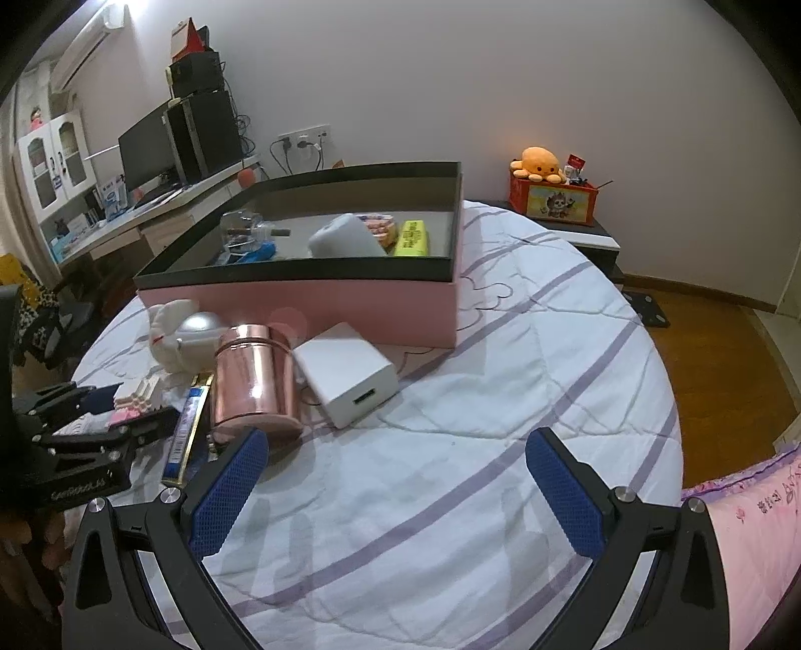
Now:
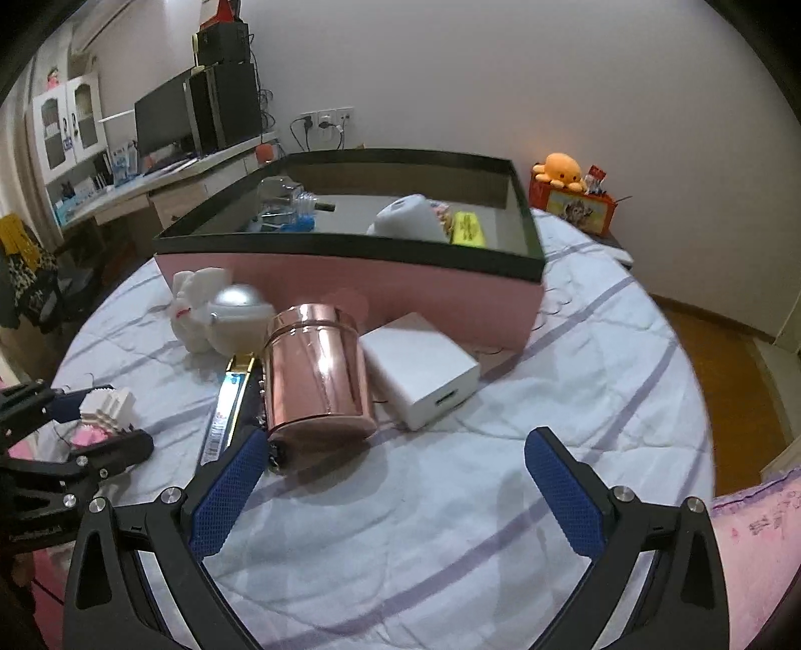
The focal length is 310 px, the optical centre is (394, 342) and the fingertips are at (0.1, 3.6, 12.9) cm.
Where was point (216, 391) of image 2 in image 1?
[184, 404]
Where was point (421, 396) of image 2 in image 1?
[335, 396]
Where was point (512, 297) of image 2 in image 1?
[430, 299]
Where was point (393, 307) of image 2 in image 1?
[327, 319]
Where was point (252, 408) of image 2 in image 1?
[209, 415]
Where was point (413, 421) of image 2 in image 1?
[336, 419]
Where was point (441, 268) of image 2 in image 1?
[363, 280]
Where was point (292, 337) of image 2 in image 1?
[230, 353]
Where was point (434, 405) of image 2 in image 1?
[353, 404]
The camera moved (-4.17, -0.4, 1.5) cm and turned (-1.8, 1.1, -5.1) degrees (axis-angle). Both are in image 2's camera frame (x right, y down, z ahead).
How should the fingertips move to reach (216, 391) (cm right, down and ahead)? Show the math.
Match in image 1: (184, 404)
Lens distortion: too large to triangulate
Depth ≈ 14.9 cm
Right of the camera ≈ -9.9 cm
Down from the camera ≈ 2.7 cm
Offset = (right, down, depth) - fingertips = (-9.9, 2.7, 14.9) - (0.1, 3.6, 12.9) = (-10.0, -0.9, 2.0) cm
Between the fingers? no
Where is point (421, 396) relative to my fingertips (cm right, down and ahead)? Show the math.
Match in image 1: (335, 396)
Lens distortion: small
Corrected for the turn = (335, 396) rotated by (1.8, -1.1, 5.1) degrees = (325, 381)
Disparity in x = 325 - 421 = -96 px
Pixels from centre = 325 - 394 = -69 px
Depth = (focal length * move right - pixels from centre * move ahead) / disparity = (310 * (-4.17) - (-69) * 1.5) / (-96) = (-1292.7 - (-103.5)) / (-96) = -1189.2 / (-96) = 12.4 cm
Right of the camera = (x - centre x) * depth / focal length = (421 - 394) * 12.4 / 310 = 1.1 cm
Down from the camera = (y - centre y) * depth / focal length = (396 - 342) * 12.4 / 310 = 2.2 cm
Offset = (right, down, depth) - fingertips = (1.1, 2.2, 12.4) - (0.1, 3.6, 12.9) = (1.0, -1.4, -0.5) cm
Between the fingers? maybe
